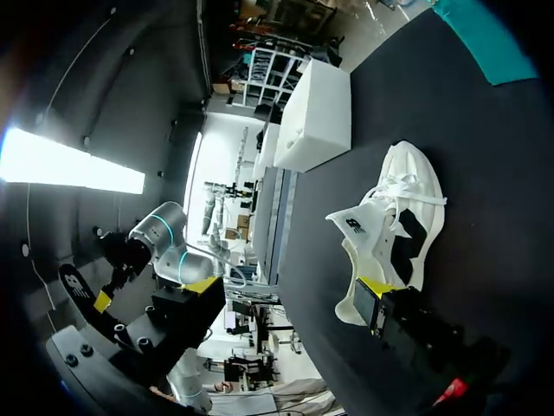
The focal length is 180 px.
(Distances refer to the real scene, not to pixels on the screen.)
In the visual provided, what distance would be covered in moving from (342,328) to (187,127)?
17.780 feet

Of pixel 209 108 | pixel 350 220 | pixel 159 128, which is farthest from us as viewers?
pixel 209 108

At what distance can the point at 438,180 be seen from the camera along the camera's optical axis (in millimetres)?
203

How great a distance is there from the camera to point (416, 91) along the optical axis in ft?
0.74

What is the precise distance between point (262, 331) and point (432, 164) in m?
1.94

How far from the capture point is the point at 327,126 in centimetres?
42.9

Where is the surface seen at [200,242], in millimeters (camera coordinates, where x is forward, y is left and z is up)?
(1400, 763, -245)

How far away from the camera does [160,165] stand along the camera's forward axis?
3.72m

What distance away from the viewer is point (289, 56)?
2.29 metres

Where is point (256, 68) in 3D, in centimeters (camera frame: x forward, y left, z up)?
(266.7, 65.4, 282.7)

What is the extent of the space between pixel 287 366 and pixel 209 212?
315.2cm

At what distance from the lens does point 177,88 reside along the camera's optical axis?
10.349 ft

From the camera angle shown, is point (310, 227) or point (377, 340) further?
point (310, 227)

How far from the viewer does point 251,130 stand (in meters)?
4.43

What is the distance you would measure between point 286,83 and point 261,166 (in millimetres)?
2590

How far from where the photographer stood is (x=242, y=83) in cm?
347.5

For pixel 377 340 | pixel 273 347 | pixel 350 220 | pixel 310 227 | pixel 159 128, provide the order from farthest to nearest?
pixel 159 128 → pixel 273 347 → pixel 310 227 → pixel 377 340 → pixel 350 220

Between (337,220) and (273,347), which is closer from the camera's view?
(337,220)

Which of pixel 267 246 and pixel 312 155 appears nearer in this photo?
pixel 312 155

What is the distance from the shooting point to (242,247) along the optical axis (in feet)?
15.21

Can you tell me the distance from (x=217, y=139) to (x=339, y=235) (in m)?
4.80

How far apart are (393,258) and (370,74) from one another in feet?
1.59

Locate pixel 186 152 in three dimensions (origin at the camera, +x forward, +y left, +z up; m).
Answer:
(4.126, 2.785, 1.620)
